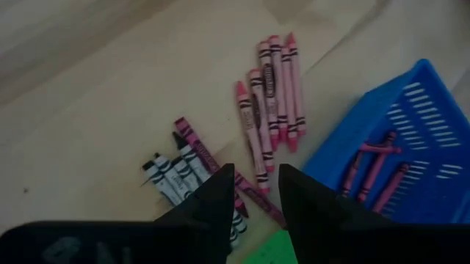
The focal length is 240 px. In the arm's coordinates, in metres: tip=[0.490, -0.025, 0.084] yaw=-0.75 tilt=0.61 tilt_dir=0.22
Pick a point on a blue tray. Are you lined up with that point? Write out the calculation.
Blue tray: at (433, 95)
Spot straight below the gripper: (211, 172)
Error right in the picture ~ 0.173 m
Error up in the picture ~ 0.063 m
Picture right, in the arm's axes = (cos(yaw), sin(yaw)) = (cos(-0.75), sin(-0.75)) = (0.732, -0.682)
Picture up, in the arm's axes = (-sin(yaw), cos(yaw)) = (0.682, 0.732)
Move = error right * picture right + error up * picture up = 0.173 * (0.732, -0.682) + 0.063 * (0.682, 0.732) = (0.170, -0.072) m
Target = tip + move = (0.490, -0.025) + (0.170, -0.072) = (0.660, -0.097) m
Length of the move = sqrt(0.170**2 + (-0.072)**2) = 0.185 m
Lined up (within 0.02 m)? 0.185 >= 0.02, so no
